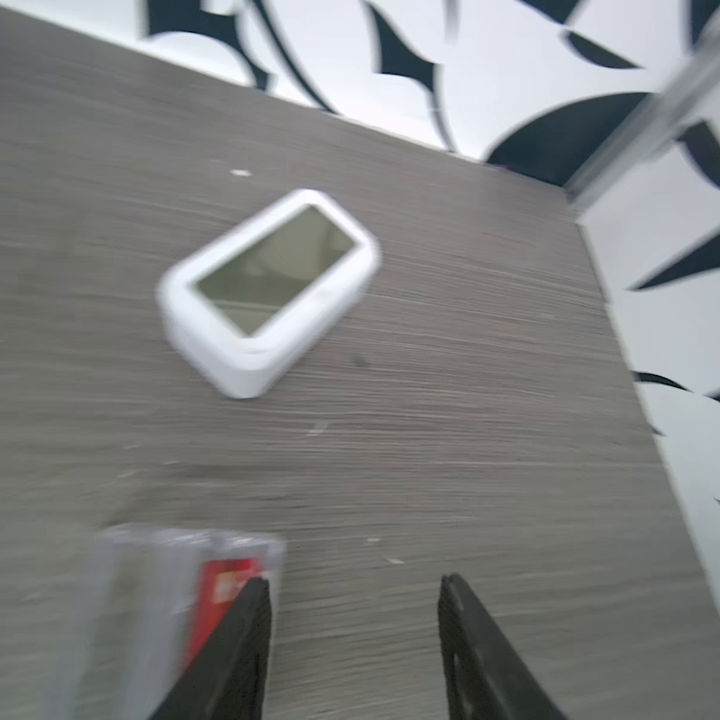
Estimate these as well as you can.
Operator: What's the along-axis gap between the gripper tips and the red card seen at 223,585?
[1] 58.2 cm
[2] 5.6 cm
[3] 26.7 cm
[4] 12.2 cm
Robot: 2
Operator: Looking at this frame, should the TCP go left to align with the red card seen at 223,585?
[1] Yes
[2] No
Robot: 1
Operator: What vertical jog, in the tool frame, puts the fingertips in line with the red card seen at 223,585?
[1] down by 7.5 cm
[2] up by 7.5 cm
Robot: 1
